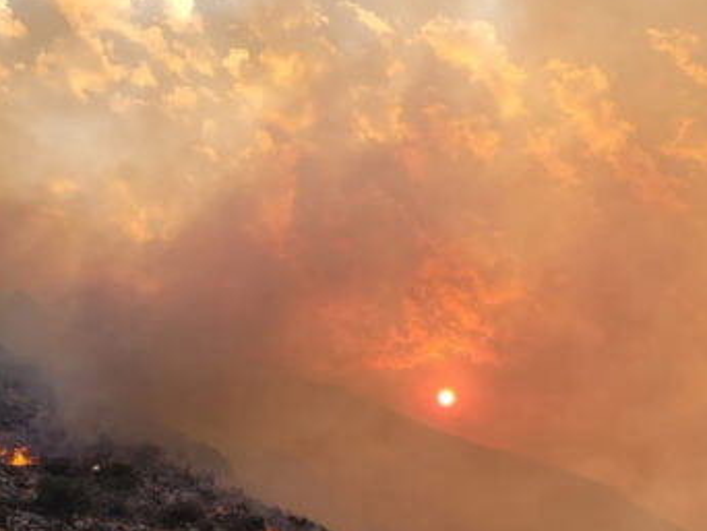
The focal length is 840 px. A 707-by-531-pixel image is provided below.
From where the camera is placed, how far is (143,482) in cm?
6783

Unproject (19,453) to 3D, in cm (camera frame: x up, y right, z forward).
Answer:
(-1465, -2458, 6913)

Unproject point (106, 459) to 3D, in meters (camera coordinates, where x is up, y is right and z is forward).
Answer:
(-15.73, -18.94, 70.77)

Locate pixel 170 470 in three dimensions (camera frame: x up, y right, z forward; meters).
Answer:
(-17.53, -14.84, 73.98)

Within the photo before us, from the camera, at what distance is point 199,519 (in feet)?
207

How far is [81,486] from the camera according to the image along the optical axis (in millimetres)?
62343

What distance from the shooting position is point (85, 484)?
63197 mm

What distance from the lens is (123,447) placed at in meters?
78.9

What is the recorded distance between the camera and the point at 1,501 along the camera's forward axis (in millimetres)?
58352

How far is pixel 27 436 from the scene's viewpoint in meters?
75.3

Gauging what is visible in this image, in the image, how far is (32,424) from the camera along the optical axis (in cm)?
7874

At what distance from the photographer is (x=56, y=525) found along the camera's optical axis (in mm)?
58151
